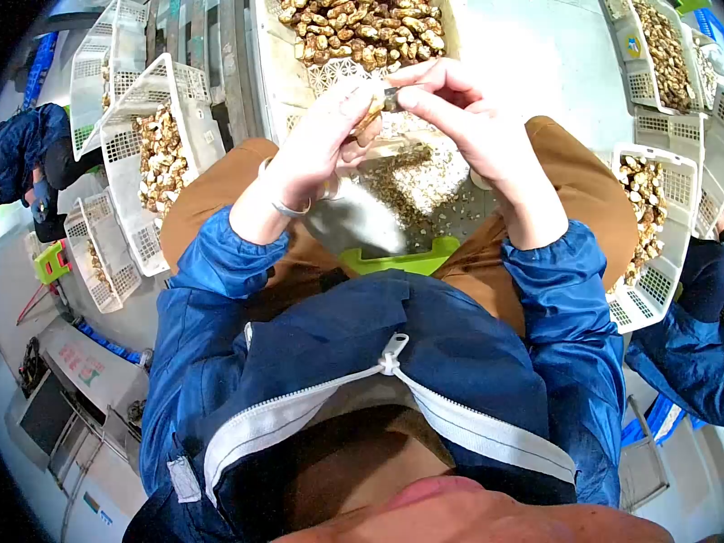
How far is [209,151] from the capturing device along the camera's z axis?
51.4 cm

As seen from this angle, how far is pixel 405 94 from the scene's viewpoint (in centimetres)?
18.0

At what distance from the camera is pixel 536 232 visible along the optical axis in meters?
0.203

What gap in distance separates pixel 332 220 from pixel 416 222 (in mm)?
251

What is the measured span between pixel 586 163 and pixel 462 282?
267 millimetres

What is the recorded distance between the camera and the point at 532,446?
0.260 ft

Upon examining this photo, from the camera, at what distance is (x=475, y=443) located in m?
0.086

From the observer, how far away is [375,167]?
0.731 m

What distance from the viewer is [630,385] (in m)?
1.037

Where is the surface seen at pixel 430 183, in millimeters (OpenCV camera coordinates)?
(184, -243, 723)

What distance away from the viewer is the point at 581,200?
0.780 feet

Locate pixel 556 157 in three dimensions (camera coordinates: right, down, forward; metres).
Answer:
(0.287, -0.174, 0.316)

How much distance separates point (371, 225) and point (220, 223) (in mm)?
595

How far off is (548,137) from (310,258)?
1.482 ft

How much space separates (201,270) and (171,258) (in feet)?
0.458

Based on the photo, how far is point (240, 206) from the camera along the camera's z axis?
24.9 centimetres

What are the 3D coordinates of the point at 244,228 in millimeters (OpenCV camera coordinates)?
(-115, -42, 254)
